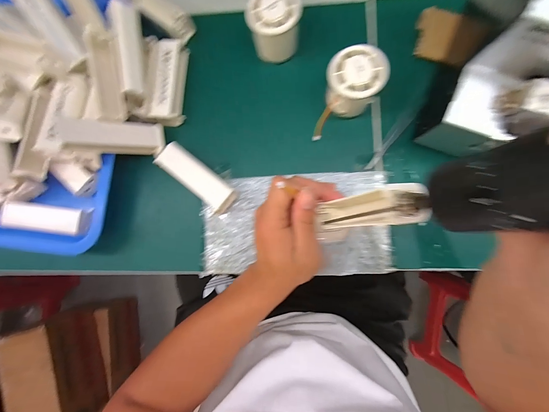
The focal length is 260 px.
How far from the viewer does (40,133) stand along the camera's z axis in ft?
0.939

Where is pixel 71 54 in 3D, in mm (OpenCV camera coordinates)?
(-233, -174, 296)

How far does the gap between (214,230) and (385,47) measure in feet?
1.052

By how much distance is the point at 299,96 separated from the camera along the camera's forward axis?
1.121ft

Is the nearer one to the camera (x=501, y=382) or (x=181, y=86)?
(x=501, y=382)

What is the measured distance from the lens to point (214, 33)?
1.140 feet

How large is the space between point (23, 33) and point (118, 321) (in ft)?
3.058

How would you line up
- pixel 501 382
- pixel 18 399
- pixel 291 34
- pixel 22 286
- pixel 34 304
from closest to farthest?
pixel 501 382 < pixel 291 34 < pixel 18 399 < pixel 22 286 < pixel 34 304

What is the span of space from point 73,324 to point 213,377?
2.374 ft

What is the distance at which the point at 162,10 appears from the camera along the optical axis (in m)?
0.323

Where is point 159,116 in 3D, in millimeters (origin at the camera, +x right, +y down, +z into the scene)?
(-145, -113, 324)

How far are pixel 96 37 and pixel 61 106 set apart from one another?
0.089m

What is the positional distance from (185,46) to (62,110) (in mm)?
169

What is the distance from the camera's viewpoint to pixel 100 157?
1.007 ft

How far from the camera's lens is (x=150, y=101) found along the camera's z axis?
0.320 m

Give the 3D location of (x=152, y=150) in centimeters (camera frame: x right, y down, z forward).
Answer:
(-15.7, -7.2, 33.3)

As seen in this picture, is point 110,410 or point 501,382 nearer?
point 501,382

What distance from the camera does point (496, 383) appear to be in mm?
207

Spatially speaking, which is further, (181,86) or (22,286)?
(22,286)

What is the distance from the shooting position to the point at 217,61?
351 millimetres

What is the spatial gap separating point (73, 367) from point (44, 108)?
797 millimetres

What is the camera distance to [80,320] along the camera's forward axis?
2.557ft

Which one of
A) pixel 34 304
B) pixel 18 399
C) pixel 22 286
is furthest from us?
pixel 34 304
